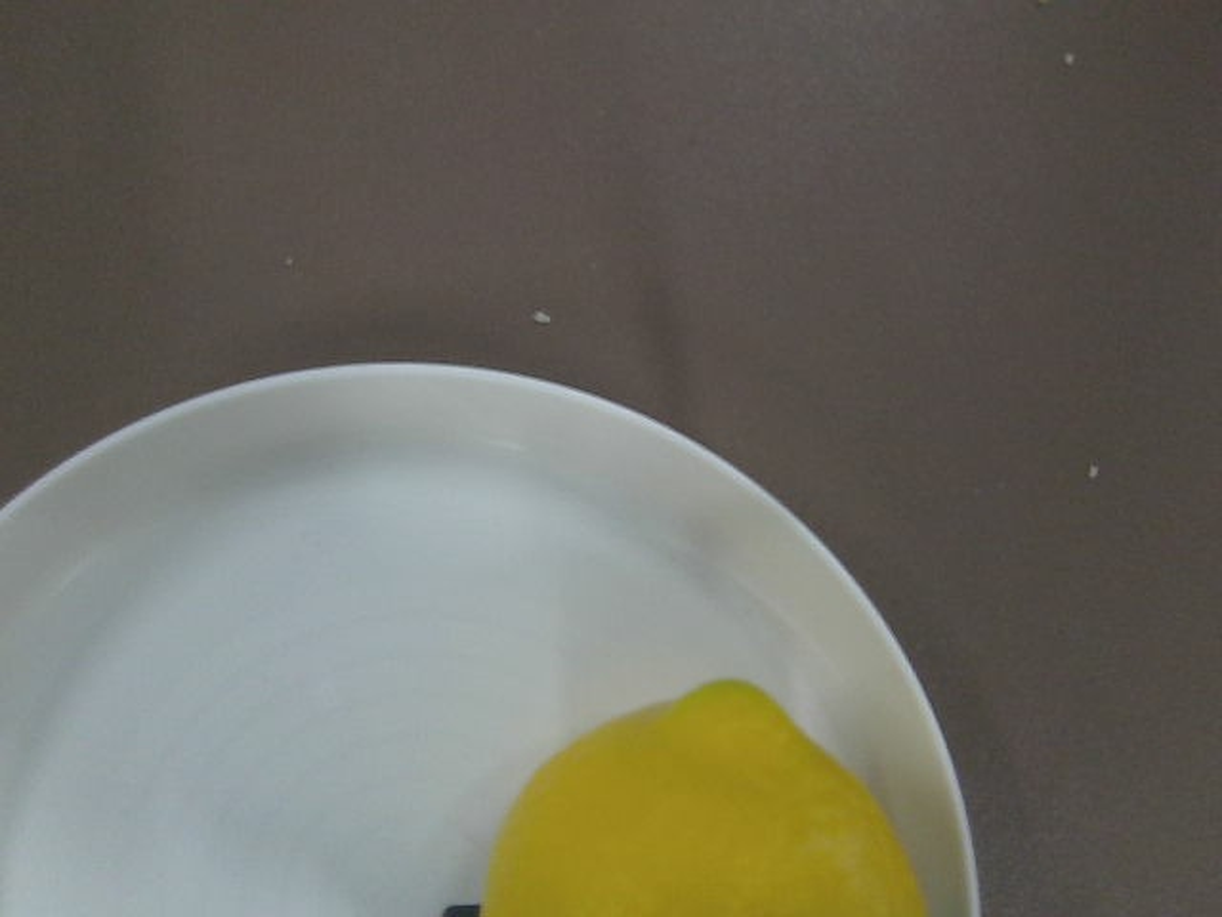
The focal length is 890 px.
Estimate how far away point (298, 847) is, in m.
0.150
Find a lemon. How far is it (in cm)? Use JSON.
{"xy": [697, 803], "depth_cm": 12.5}
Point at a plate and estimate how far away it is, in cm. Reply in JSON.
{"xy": [316, 602], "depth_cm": 15.1}
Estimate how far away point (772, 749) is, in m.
0.130
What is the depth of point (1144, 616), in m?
0.167
